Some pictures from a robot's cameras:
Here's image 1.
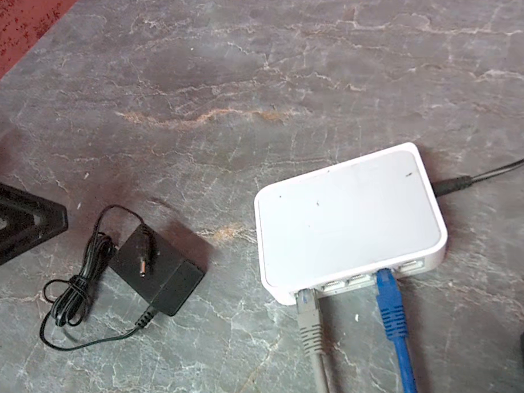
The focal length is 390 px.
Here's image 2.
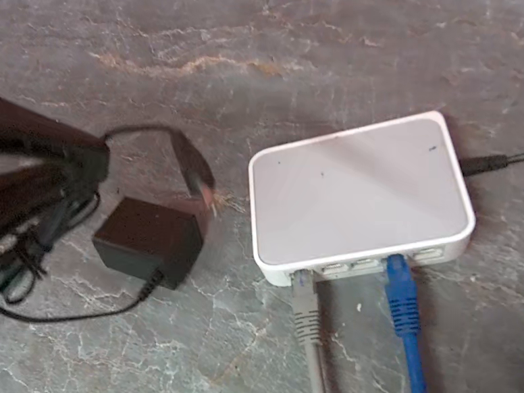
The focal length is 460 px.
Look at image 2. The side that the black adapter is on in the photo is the left.
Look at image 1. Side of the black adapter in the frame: left.
